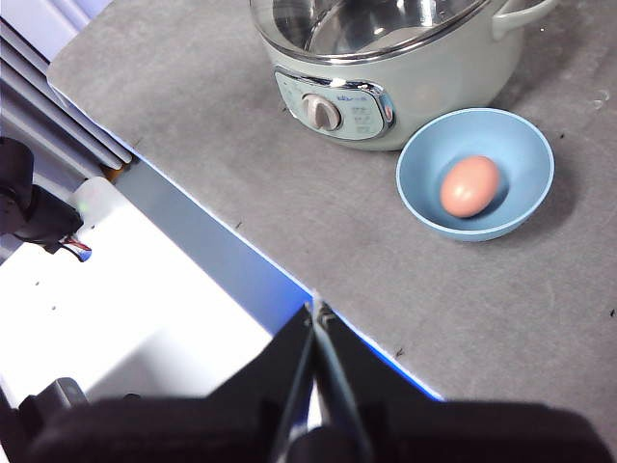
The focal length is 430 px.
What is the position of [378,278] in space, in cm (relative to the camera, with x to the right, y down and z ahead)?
(5.6, 4.4, 39.4)

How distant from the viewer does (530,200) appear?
0.339 m

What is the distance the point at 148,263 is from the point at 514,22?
0.419 meters

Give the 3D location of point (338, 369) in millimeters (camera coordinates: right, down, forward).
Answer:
(5, 29, 90)

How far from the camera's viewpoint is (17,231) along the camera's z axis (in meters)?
0.472

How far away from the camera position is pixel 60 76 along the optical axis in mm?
700

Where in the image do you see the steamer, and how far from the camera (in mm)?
(386, 87), 353 mm

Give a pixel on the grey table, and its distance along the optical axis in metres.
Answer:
[289,193], 0.466 metres

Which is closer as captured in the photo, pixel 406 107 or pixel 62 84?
pixel 406 107

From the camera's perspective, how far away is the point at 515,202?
1.184 ft

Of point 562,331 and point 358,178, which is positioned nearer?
point 562,331

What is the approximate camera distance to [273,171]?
48.6cm

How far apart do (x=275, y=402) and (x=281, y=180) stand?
1.363 feet

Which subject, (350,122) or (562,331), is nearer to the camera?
(562,331)

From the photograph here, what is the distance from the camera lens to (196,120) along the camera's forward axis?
56.0 centimetres

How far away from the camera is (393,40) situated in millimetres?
502

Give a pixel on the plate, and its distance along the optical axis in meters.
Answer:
(525, 176), 0.362 meters

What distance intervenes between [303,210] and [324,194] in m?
0.028

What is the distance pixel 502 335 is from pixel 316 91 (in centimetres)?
25.0

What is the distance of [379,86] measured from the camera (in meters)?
0.353
